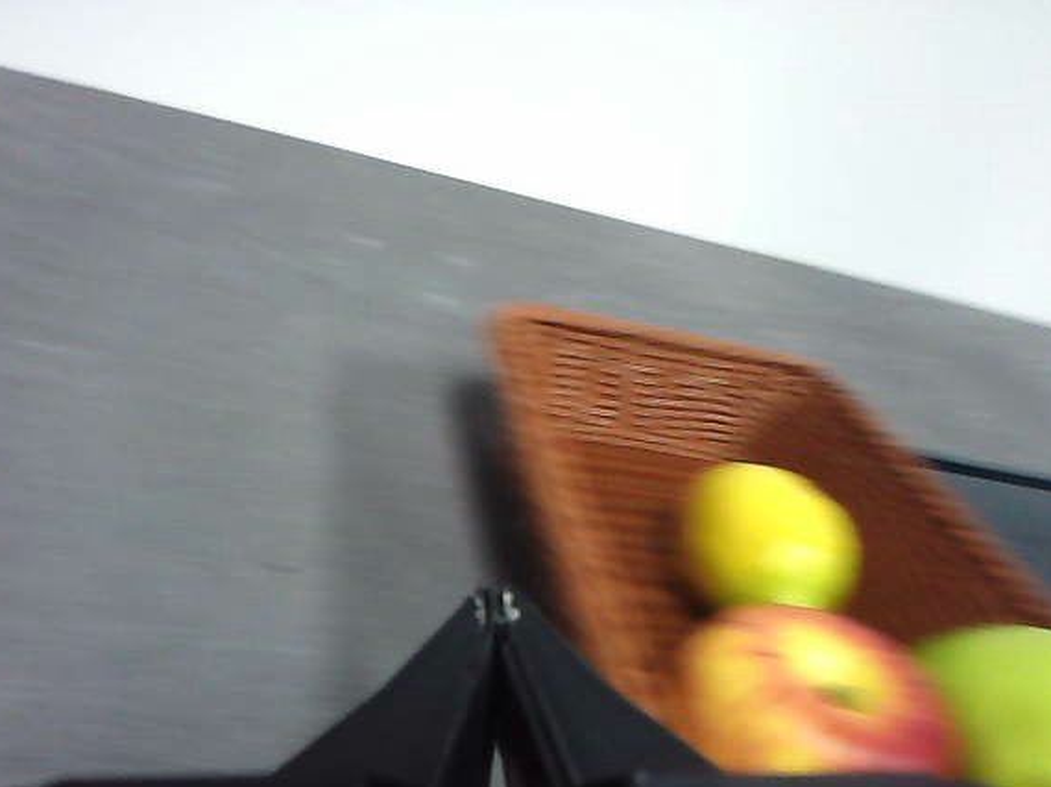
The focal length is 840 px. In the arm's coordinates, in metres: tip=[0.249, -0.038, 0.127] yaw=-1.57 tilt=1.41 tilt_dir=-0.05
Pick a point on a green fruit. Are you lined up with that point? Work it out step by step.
Green fruit: at (1007, 712)
Going straight down, the gripper lands: below the image
Error right in the image ≈ 0.162 m
Error up in the image ≈ 0.064 m
Image right, in the arm's axes = (cos(yaw), sin(yaw)) = (cos(-1.57), sin(-1.57)) = (0.001, -1.000)
Image up, in the arm's axes = (-sin(yaw), cos(yaw)) = (1.000, 0.001)
Move = error right × image right + error up × image up = 0.162 × (0.001, -1.000) + 0.064 × (1.000, 0.001) = (0.064, -0.162) m
Goal = tip + move = (0.249, -0.038) + (0.064, -0.162) = (0.313, -0.200) m
Distance to move = √(0.064² + (-0.162)²) = 0.174 m
Lined up (within 0.02 m)? 0.174 ≥ 0.02, so no
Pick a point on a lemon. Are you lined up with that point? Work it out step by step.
Lemon: at (773, 536)
Going straight down, the gripper lands: below the image
Error right in the image ≈ 0.119 m
Error up in the image ≈ 0.140 m
Image right, in the arm's axes = (cos(yaw), sin(yaw)) = (cos(-1.57), sin(-1.57)) = (0.001, -1.000)
Image up, in the arm's axes = (-sin(yaw), cos(yaw)) = (1.000, 0.001)
Move = error right × image right + error up × image up = 0.119 × (0.001, -1.000) + 0.140 × (1.000, 0.001) = (0.140, -0.119) m
Goal = tip + move = (0.249, -0.038) + (0.140, -0.119) = (0.389, -0.157) m
Distance to move = √(0.140² + (-0.119)²) = 0.184 m
Lined up (within 0.02 m)? 0.184 ≥ 0.02, so no
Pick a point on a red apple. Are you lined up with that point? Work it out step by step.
Red apple: at (815, 695)
Going straight down, the gripper lands: below the image
Error right in the image ≈ 0.102 m
Error up in the image ≈ 0.057 m
Image right, in the arm's axes = (cos(yaw), sin(yaw)) = (cos(-1.57), sin(-1.57)) = (0.001, -1.000)
Image up, in the arm's axes = (-sin(yaw), cos(yaw)) = (1.000, 0.001)
Move = error right × image right + error up × image up = 0.102 × (0.001, -1.000) + 0.057 × (1.000, 0.001) = (0.057, -0.102) m
Goal = tip + move = (0.249, -0.038) + (0.057, -0.102) = (0.306, -0.140) m
Distance to move = √(0.057² + (-0.102)²) = 0.117 m
Lined up (within 0.02 m)? 0.117 ≥ 0.02, so no
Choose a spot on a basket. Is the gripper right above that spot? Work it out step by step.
Basket: at (630, 398)
Going straight down, the gripper lands: below the image
Error right in the image ≈ 0.093 m
Error up in the image ≈ 0.272 m
Image right, in the arm's axes = (cos(yaw), sin(yaw)) = (cos(-1.57), sin(-1.57)) = (0.001, -1.000)
Image up, in the arm's axes = (-sin(yaw), cos(yaw)) = (1.000, 0.001)
Move = error right × image right + error up × image up = 0.093 × (0.001, -1.000) + 0.272 × (1.000, 0.001) = (0.272, -0.093) m
Goal = tip + move = (0.249, -0.038) + (0.272, -0.093) = (0.521, -0.131) m
Distance to move = √(0.272² + (-0.093)²) = 0.287 m
Lined up (within 0.02 m)? 0.287 ≥ 0.02, so no
